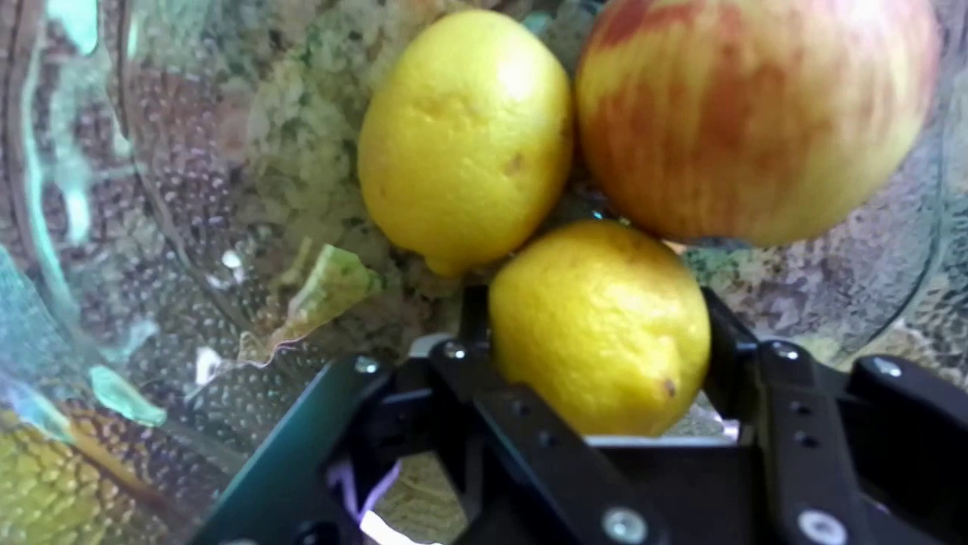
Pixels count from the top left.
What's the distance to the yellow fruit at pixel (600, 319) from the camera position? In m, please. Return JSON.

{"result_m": 0.131}

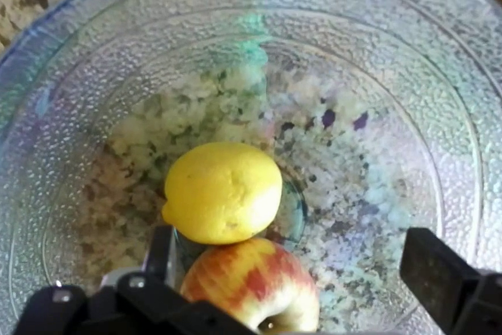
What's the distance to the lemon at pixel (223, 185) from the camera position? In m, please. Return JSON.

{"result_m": 0.218}

